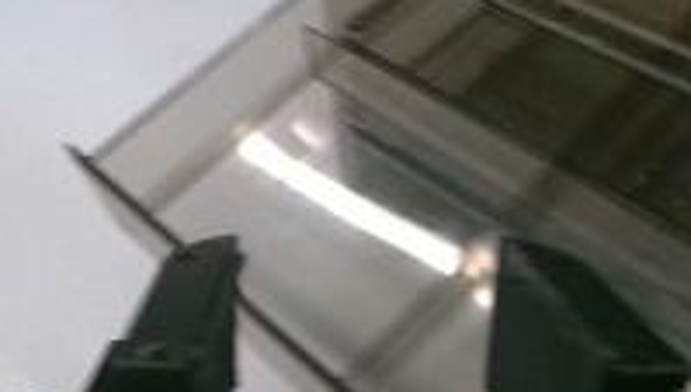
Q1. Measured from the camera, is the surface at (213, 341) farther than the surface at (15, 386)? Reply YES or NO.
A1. NO

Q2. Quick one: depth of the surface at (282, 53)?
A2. Roughly 19.6 centimeters from the viewpoint.

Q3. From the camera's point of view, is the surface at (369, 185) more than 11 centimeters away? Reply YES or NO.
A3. YES

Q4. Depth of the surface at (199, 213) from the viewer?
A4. 26.7 centimeters or so.

